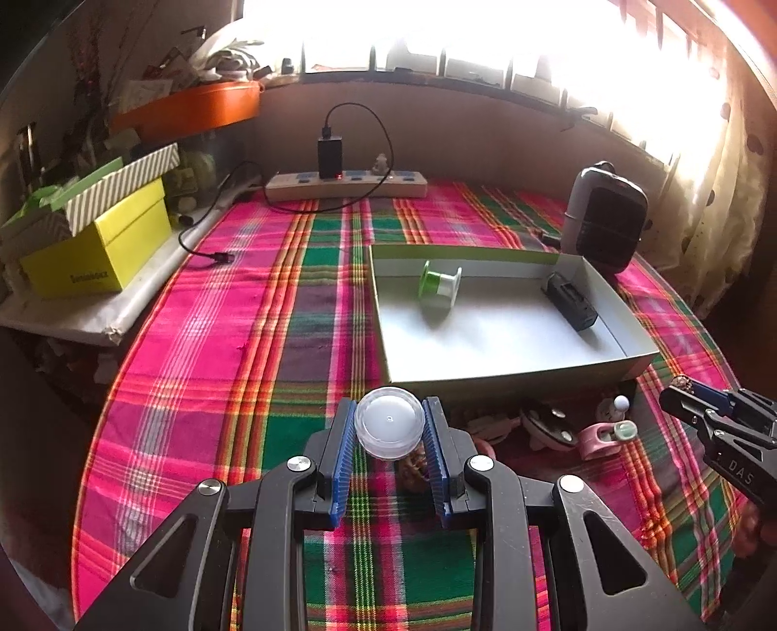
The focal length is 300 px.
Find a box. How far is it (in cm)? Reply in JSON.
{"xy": [503, 340], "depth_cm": 22.9}
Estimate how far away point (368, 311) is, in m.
0.24
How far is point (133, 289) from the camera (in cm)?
25.5
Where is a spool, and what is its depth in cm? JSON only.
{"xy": [435, 283], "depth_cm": 23.9}
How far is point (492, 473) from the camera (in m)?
0.07
